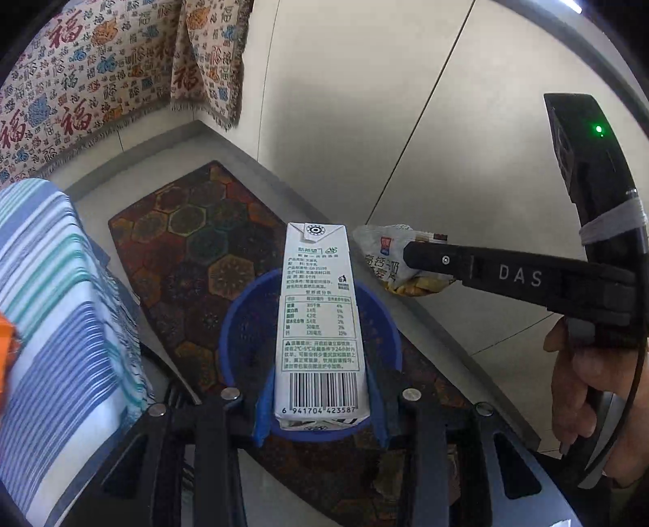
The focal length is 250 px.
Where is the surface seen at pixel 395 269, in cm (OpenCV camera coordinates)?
(5.5, -0.7, 17.6)

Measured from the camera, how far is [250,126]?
616mm

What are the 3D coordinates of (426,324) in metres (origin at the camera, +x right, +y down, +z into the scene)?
(0.282, 0.121, 0.611)

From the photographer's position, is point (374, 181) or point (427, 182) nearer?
point (427, 182)

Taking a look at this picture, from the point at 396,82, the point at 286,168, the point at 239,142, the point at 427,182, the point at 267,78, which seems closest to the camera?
the point at 396,82

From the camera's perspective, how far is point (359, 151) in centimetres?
44.2

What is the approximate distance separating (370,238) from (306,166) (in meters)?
0.45

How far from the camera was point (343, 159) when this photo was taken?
480mm

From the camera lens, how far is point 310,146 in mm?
523

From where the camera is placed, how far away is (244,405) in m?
0.07

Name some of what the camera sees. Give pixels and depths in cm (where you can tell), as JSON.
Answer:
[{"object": "wrapper", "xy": [385, 260], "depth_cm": 18.5}, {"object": "striped table", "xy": [53, 304]}, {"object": "blue mesh trash basket", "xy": [239, 324]}]

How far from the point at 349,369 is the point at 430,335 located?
592 mm

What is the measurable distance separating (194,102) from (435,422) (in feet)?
3.33

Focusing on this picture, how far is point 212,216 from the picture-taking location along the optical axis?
689mm

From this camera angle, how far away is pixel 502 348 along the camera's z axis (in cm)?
43.2

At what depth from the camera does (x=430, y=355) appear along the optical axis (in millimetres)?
629

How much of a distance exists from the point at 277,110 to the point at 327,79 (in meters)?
0.19

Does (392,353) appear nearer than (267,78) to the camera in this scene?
Yes
